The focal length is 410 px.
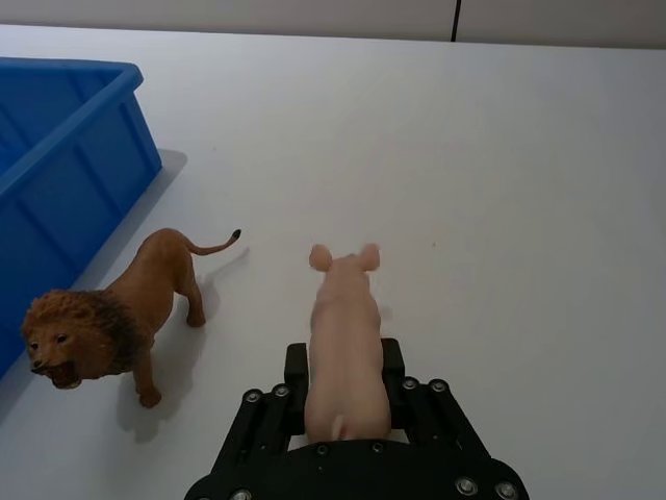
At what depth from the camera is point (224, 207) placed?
0.276 m

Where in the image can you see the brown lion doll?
(118, 310)

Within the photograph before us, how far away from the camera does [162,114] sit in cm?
36.4

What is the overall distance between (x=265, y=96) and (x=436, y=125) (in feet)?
0.515

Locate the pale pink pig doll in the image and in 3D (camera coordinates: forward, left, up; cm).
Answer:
(342, 333), at (16.0, -0.5, -3.2)

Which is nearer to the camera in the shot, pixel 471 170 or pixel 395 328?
pixel 395 328

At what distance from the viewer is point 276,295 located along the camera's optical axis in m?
0.225

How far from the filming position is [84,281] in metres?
0.238

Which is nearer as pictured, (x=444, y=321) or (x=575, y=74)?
(x=444, y=321)

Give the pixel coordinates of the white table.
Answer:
(520, 188)

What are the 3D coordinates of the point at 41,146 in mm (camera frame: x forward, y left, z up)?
(205, 147, 53)

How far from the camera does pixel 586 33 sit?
400 millimetres

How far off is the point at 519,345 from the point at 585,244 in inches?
3.39

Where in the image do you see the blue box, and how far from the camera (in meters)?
(62,156), 0.214 meters

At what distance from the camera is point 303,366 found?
16.1 centimetres

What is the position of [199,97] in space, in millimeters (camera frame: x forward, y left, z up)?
(380, 122, 143)

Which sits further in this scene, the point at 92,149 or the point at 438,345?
the point at 92,149

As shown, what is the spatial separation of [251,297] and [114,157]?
0.128 metres

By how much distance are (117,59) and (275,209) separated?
1.044ft

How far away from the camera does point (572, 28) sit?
1.310 ft

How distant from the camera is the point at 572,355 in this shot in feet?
0.632
